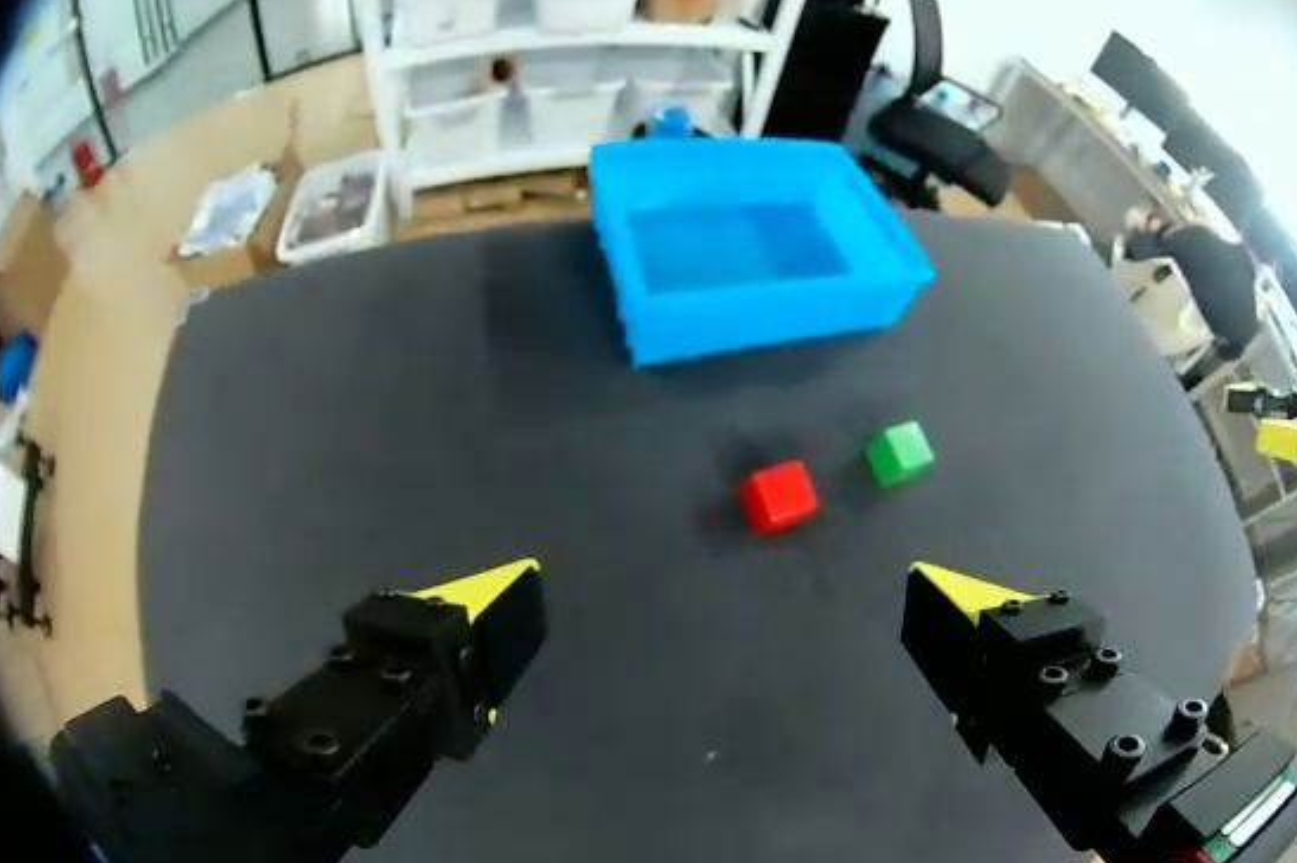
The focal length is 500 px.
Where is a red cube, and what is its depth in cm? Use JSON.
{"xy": [778, 494], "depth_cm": 27.5}
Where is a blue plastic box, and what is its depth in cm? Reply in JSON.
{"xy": [740, 243], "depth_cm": 41.3}
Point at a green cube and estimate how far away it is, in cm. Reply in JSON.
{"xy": [899, 456], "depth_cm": 30.7}
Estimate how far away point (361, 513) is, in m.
0.227
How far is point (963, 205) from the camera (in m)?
2.032
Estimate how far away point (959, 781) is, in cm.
22.1
